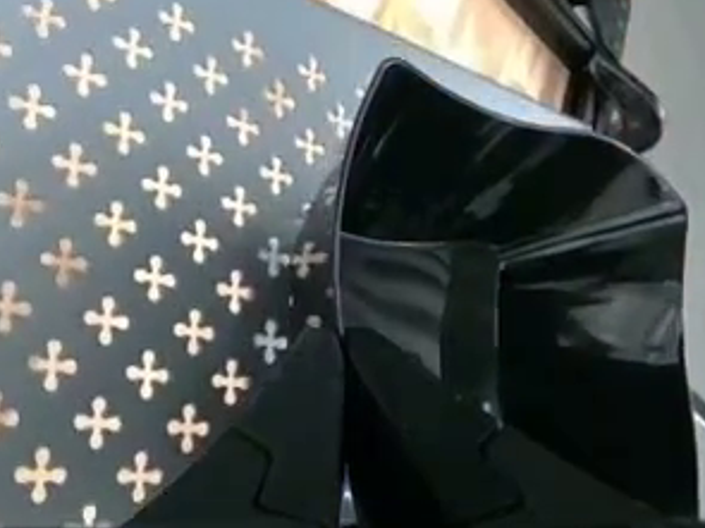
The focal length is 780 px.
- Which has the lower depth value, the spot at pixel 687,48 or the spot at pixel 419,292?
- the spot at pixel 419,292
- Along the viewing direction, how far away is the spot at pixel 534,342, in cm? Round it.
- around 17 centimetres
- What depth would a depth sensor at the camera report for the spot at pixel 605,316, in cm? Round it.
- around 17 centimetres
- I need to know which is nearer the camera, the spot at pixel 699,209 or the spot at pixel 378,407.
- the spot at pixel 378,407
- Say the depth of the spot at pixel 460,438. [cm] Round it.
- around 7 centimetres
